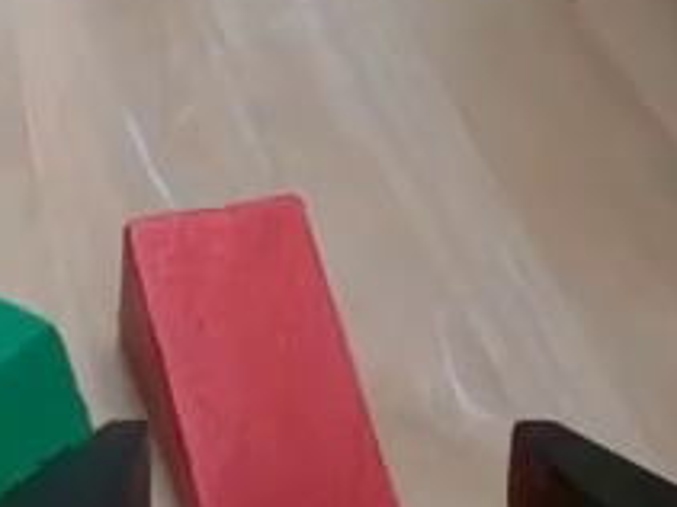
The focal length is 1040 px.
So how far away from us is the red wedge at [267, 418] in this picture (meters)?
Approx. 0.152 meters

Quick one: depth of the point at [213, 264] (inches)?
Approx. 6.2 inches

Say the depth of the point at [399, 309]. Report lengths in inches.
Approx. 7.5 inches

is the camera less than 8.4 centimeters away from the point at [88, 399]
No

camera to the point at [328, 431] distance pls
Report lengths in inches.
Approx. 6.1 inches

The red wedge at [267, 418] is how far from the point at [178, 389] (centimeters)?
Approx. 1.4 centimeters

